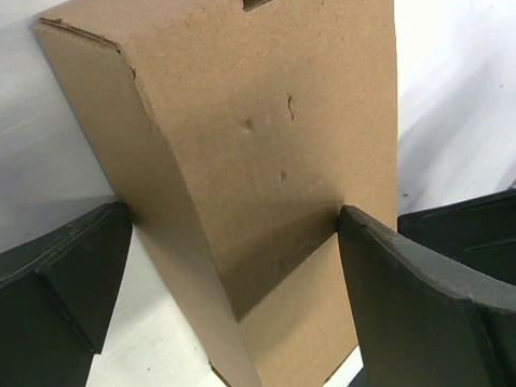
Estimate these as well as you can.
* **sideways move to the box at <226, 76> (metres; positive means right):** +0.002
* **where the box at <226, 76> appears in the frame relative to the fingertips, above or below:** above
